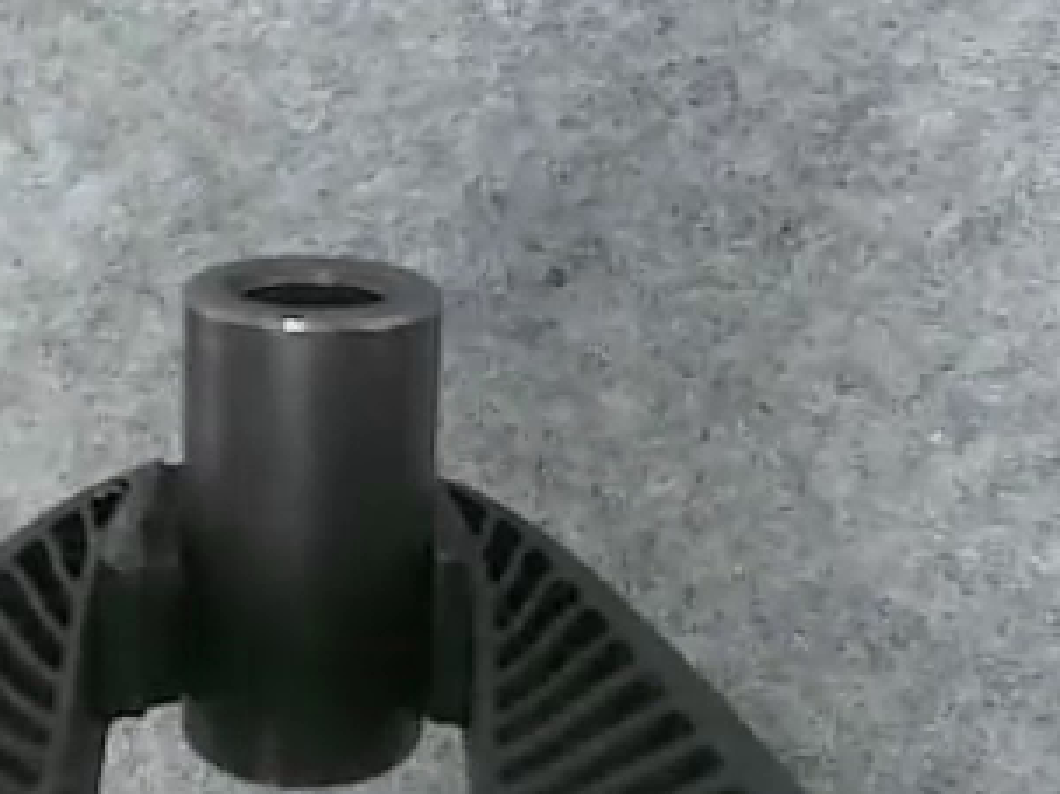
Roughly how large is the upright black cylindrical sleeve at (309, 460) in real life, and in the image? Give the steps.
True size ≈ 4.3 cm
Opposite edges: (309, 257), (309, 785)
Apparent size = 785 - 257 = 528 px
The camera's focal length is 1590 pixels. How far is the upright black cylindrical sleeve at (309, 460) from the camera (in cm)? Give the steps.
Depth = focal length * true size / apparent size = 1590 * 4.3 / 528 = 12.9 cm
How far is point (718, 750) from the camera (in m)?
0.096
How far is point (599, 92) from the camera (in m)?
0.254
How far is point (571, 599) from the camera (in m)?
0.117
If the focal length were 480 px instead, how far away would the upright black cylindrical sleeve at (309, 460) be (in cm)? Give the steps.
Depth = focal length * true size / apparent size = 480 * 4.3 / 528 = 3.9 cm
